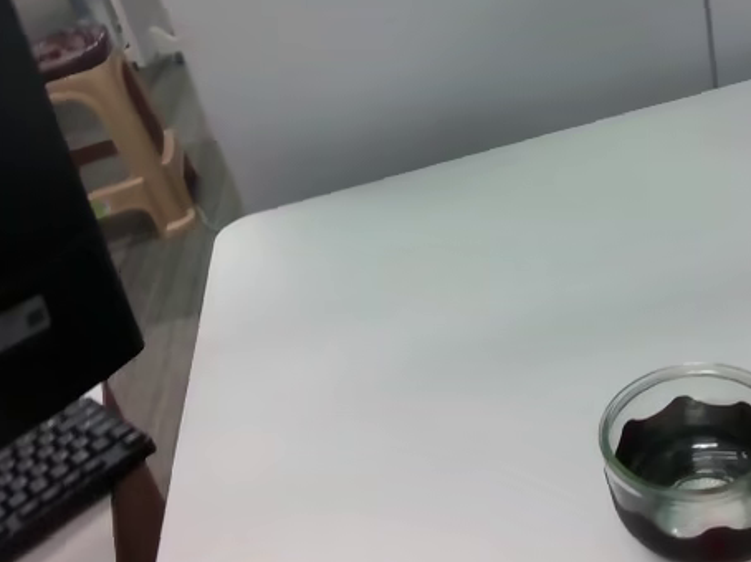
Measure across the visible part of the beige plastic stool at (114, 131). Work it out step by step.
Real size ≈ 54.8 cm
Edges: (65, 33), (166, 236)
Size in pixels = √((166 − 65)² + (236 − 33)²) = 227 px
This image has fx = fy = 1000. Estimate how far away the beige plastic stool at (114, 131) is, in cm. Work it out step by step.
Distance from the camera = focal length × real size ÷ size in pixels = 1000 × 54.8 ÷ 227 = 241.4 cm
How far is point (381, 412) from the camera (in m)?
0.52
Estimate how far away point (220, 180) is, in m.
2.58
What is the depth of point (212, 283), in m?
0.67
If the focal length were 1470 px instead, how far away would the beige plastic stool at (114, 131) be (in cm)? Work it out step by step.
Distance from the camera = focal length × real size ÷ size in pixels = 1470 × 54.8 ÷ 227 = 354.9 cm
